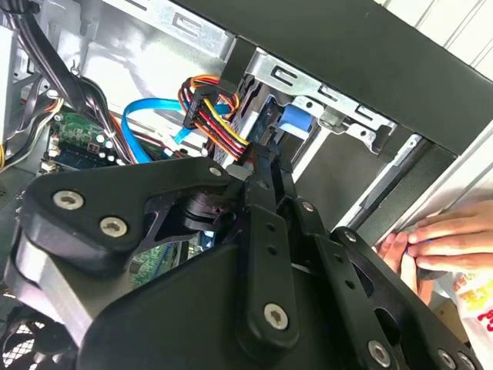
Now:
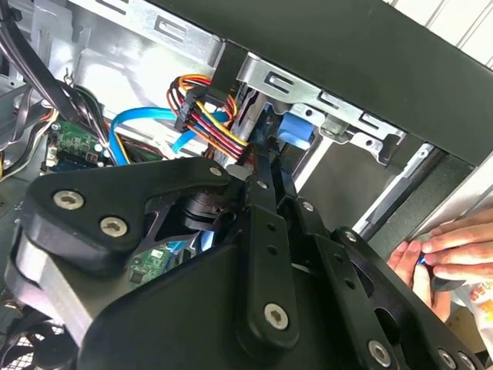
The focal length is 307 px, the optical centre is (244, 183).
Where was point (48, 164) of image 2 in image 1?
[50, 154]
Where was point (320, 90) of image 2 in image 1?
[321, 84]
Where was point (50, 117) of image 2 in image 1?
[54, 108]
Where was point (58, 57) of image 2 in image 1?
[66, 49]
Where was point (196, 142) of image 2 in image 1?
[197, 135]
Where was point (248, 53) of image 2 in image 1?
[256, 48]
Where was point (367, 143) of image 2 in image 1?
[362, 134]
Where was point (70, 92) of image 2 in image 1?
[79, 84]
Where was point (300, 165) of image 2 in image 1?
[299, 153]
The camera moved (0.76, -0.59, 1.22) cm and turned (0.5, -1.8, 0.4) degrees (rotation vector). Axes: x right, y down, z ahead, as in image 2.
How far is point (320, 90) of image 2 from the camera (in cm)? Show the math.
In image 1: (321, 84)
Lens distortion: small
Without the rotation = (321, 84) rotated by (-0.5, 1.8, -0.4) degrees = (330, 86)
Disparity in x = 330 - 320 = 10 px
Pixels from centre = 330 - 244 = 86 px
Depth = (focal length * move right - pixels from centre * move ahead) / disparity = (307 * 0.76 - 86 * 1.22) / 10 = (233.32 - 104.92) / 10 = 128.4 / 10 = 12.8 cm
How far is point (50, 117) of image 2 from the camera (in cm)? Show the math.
In image 1: (54, 108)
Lens distortion: small
Without the rotation = (54, 108) rotated by (-0.5, 1.8, -0.4) degrees = (67, 113)
Disparity in x = 67 - 50 = 17 px
Pixels from centre = 67 - 244 = -177 px
Depth = (focal length * move right - pixels from centre * move ahead) / disparity = (307 * 0.76 - (-177) * 1.22) / 17 = (233.32 - (-215.94)) / 17 = 449.26 / 17 = 26.4 cm
